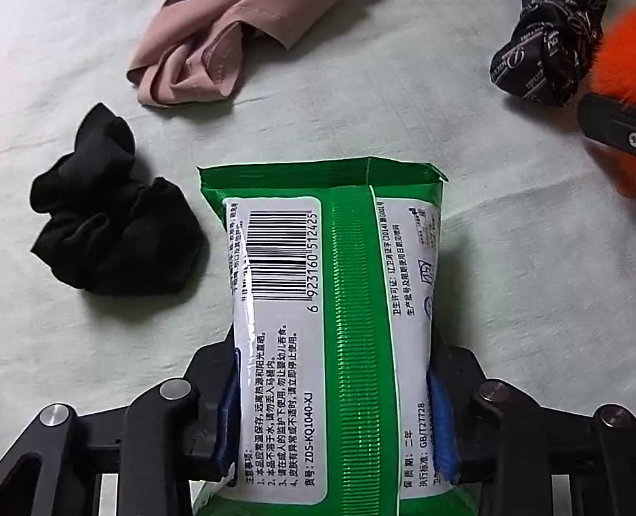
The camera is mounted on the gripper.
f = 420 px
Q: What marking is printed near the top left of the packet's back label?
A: A barcode with a row of digits is printed there.
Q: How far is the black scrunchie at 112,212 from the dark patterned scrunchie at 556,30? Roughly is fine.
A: 17 centimetres
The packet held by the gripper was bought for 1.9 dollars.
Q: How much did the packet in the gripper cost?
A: The packet cost 1.9 dollars.
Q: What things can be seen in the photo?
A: A wipes-style packet, scrunchies, pink cloth, a fuzzy orange item, gripper jaws and a pale sheet.
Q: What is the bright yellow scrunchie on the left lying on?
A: It's black, and it's on a pale cloth.
